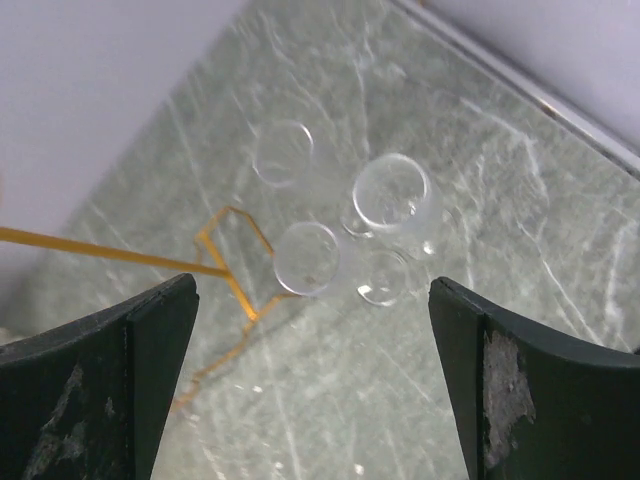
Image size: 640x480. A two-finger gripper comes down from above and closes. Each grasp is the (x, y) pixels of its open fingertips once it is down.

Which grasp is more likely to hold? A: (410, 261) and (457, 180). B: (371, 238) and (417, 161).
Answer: B

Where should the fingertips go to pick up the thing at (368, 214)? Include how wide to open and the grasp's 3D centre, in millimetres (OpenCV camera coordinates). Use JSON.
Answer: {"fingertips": [[363, 234], [434, 167]], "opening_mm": 80, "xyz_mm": [59, -30, 329]}

